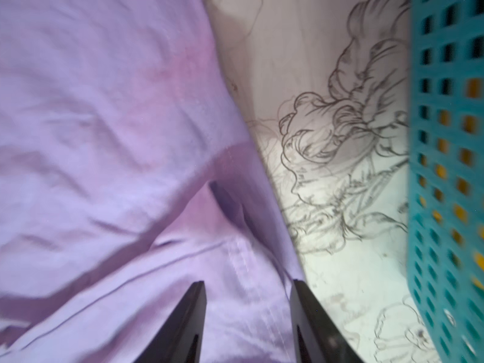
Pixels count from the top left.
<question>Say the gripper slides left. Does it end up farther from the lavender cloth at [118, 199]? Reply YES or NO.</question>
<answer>NO</answer>
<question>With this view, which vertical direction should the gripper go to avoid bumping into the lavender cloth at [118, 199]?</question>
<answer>down</answer>
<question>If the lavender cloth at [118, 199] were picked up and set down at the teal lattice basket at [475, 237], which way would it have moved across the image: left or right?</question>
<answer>right</answer>
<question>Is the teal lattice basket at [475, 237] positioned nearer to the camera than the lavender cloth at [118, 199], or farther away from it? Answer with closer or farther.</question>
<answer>closer</answer>
